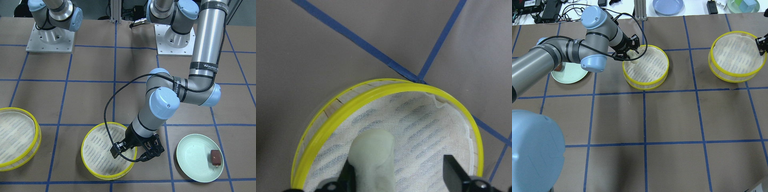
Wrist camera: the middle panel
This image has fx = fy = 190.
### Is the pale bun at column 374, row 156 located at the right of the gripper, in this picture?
Nope

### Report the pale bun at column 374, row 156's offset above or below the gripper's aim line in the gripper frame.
Nudge it 1.5 centimeters up.

